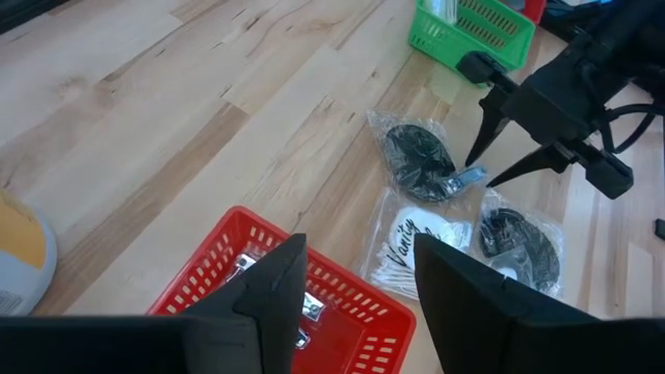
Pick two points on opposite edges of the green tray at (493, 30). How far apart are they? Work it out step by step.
Real size ~ 16.3 cm
Edges: (409, 35), (532, 35)
Size in the image = 532 - 409 = 123 px
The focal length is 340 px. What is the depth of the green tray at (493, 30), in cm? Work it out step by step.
Distance from the camera = focal length * real size / size in the image = 340 * 16.3 / 123 = 45.1 cm
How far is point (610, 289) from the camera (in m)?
0.363
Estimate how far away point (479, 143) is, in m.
0.351
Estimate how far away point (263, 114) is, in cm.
34.5
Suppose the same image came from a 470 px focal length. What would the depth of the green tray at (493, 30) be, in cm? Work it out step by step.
Distance from the camera = focal length * real size / size in the image = 470 * 16.3 / 123 = 62.3 cm
